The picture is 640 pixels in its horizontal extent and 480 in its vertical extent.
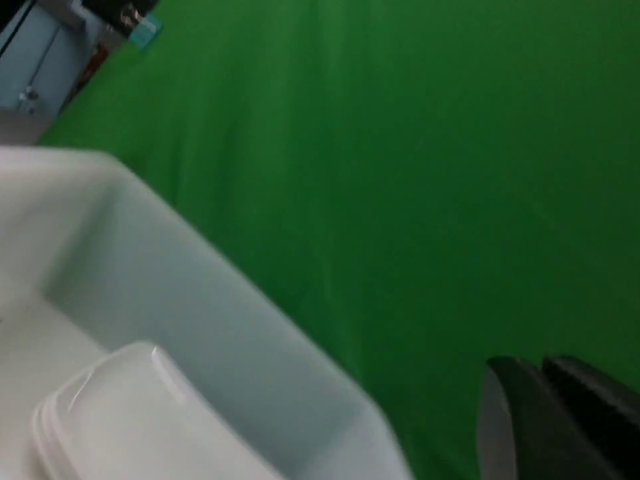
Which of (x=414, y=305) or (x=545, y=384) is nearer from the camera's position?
(x=545, y=384)

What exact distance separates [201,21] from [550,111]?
1.165 feet

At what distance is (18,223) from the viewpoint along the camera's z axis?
0.410 m

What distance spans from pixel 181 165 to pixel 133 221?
0.083m

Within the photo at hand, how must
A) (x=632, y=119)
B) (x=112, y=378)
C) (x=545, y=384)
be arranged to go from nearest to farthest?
(x=545, y=384), (x=112, y=378), (x=632, y=119)

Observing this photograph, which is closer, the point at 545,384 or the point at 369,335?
the point at 545,384

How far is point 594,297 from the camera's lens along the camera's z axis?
637 millimetres

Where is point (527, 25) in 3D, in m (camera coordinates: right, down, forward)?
(0.198, -0.206, 0.590)

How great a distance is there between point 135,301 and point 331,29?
329mm

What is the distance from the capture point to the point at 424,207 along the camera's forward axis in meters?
0.622

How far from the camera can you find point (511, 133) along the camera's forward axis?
1.995 ft

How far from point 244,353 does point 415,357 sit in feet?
0.605

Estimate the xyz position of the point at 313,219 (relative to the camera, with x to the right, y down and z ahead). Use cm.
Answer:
(-0.7, -2.1, 62.5)

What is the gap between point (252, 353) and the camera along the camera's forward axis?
0.601m

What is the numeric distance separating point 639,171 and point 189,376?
0.493 meters

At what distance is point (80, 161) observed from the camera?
0.470 meters

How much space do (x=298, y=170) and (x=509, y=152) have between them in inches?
8.36

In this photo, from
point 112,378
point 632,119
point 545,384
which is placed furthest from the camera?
point 632,119

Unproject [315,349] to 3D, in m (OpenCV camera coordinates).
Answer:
(-0.004, 0.110, 0.608)

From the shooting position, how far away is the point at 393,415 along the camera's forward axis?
65.8 centimetres

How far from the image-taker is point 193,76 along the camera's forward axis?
0.606 metres

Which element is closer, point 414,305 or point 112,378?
point 112,378

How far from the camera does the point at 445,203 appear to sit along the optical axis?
0.621 meters
